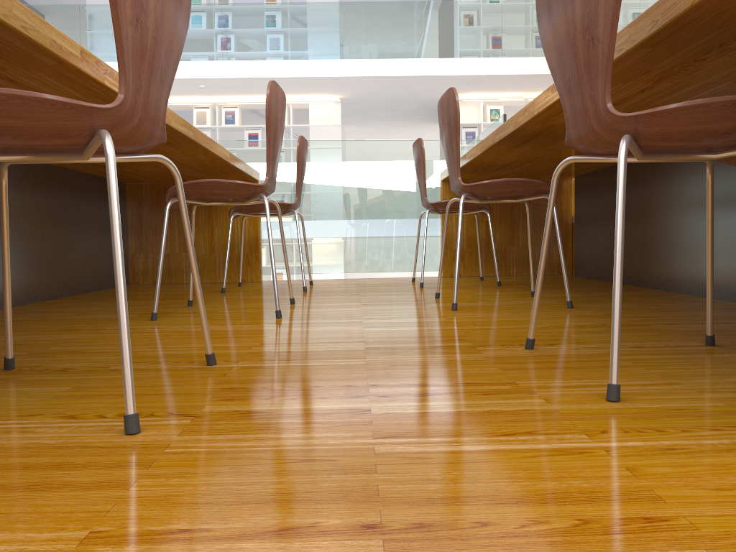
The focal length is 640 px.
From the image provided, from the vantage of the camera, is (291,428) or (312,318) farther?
(312,318)

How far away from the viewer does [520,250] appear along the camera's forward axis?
3.71 meters

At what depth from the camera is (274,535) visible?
48cm

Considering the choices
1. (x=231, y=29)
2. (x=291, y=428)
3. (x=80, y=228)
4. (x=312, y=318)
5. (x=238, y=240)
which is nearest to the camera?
(x=291, y=428)

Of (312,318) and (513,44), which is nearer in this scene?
(312,318)

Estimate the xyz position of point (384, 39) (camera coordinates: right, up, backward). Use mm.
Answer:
(210, 3071, -8291)

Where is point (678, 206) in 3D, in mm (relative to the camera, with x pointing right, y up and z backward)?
(1179, 263, -2418)

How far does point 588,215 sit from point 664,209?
829 millimetres

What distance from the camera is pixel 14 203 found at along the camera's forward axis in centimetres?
234

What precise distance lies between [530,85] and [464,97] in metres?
1.04

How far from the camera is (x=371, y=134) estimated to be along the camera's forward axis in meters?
12.7

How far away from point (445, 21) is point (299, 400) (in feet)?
27.1

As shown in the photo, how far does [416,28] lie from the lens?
8296mm

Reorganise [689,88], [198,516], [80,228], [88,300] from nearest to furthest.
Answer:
[198,516] → [689,88] → [88,300] → [80,228]

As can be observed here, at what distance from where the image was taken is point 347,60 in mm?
8190

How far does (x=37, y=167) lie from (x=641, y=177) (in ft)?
8.15

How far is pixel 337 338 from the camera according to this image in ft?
4.70

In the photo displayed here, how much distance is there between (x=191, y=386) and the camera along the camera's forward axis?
98 cm

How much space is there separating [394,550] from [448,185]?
334cm

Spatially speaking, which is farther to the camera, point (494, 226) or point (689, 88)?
point (494, 226)

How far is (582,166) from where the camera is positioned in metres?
3.05

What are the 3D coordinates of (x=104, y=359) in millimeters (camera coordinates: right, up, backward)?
(-508, -160, -1230)

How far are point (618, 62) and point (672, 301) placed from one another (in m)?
1.14
